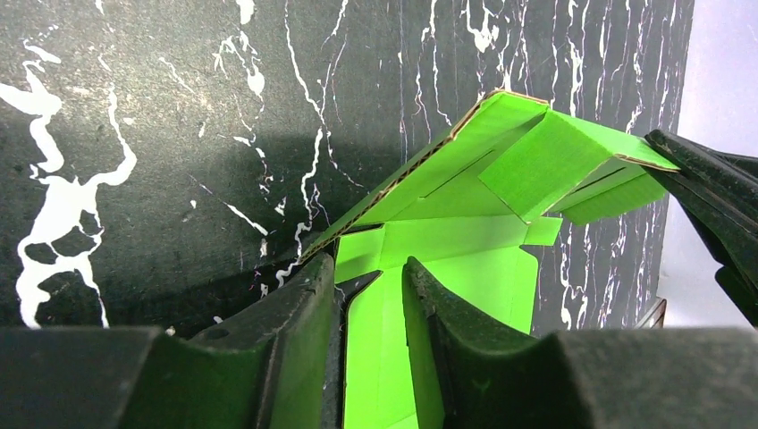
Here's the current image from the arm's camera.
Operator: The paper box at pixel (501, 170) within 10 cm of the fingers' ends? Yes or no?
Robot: yes
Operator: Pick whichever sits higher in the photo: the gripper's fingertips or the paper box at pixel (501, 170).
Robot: the paper box at pixel (501, 170)
